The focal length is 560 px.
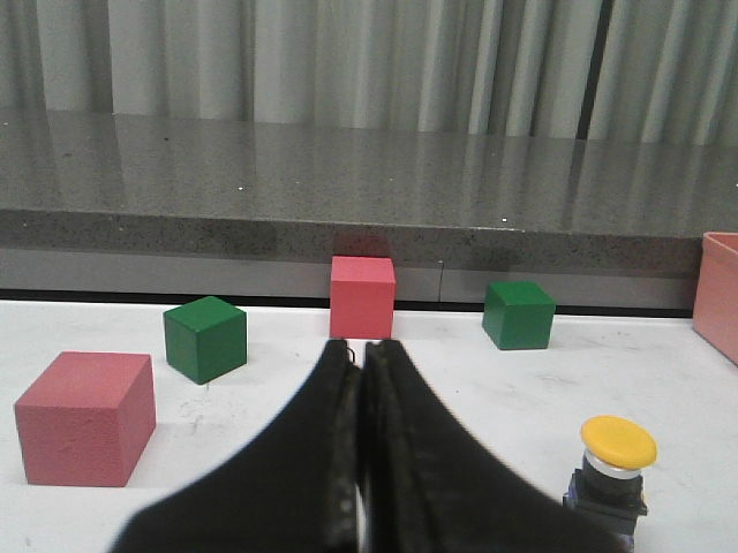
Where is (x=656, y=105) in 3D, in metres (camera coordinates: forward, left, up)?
(1.177, -0.591, 0.300)

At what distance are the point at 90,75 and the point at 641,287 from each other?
42.71 inches

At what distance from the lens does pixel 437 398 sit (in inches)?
3.88

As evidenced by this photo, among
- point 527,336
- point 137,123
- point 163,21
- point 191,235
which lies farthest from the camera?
point 163,21

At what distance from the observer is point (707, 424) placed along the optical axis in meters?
0.45

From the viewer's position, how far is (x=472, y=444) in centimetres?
8.2

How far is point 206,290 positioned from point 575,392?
0.37 m

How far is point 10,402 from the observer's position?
1.391 feet

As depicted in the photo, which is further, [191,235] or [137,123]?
[137,123]

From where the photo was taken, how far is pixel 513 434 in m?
0.42

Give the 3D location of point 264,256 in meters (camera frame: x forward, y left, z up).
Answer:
(0.581, 0.108, -0.006)

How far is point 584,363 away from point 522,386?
0.08 meters

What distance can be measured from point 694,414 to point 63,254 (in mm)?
594

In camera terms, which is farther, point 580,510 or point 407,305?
point 407,305

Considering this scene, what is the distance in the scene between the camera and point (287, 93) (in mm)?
1147

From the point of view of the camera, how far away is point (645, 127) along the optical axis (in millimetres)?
1196

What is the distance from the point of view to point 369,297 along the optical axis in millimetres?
523

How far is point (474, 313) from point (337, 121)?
0.71 m

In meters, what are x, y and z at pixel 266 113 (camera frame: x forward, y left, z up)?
(1.165, 0.212, 0.283)

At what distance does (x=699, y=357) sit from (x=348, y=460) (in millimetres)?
570

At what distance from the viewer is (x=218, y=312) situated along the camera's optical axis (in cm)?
47.0

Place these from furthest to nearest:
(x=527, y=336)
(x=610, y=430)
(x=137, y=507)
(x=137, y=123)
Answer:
(x=137, y=123) → (x=527, y=336) → (x=137, y=507) → (x=610, y=430)

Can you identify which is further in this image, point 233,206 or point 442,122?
point 442,122
